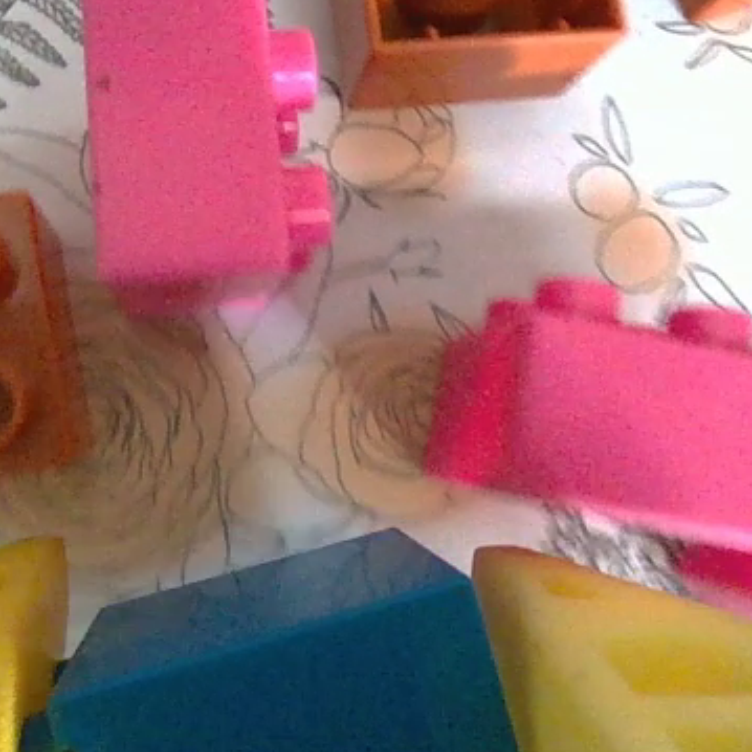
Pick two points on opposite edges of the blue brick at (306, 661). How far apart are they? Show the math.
Actual size ≈ 3.9 cm
Opposite edges: (68, 661), (493, 661)
Size in the image = 493 − 68 = 425 px
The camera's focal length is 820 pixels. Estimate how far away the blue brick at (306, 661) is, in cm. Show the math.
Depth = focal length × actual size ÷ size in the image = 820 × 3.9 ÷ 425 = 7.5 cm
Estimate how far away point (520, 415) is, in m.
0.08
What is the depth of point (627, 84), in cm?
12.3
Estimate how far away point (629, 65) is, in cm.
12.3
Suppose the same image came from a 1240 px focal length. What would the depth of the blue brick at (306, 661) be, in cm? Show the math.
Depth = focal length × actual size ÷ size in the image = 1240 × 3.9 ÷ 425 = 11.4 cm
